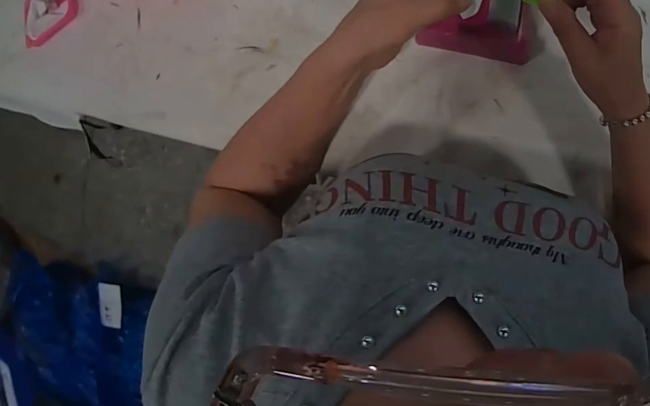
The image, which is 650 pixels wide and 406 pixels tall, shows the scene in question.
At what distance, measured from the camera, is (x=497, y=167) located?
15.74 inches

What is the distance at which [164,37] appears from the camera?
0.455m

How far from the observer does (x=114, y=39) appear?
1.544 ft

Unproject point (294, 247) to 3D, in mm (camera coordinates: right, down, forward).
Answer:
(-20, 29, 276)

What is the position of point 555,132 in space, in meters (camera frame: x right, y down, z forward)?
(0.239, -0.070, 0.390)

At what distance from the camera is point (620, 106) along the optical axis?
0.254 metres

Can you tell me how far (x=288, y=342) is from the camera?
22.2cm

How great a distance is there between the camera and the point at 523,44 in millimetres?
360

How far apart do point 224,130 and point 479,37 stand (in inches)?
11.14

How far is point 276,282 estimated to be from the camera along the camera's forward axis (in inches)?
9.90

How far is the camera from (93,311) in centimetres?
117.3

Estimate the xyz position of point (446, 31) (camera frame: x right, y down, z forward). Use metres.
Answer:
(0.113, -0.162, 0.367)

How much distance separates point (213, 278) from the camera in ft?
0.833
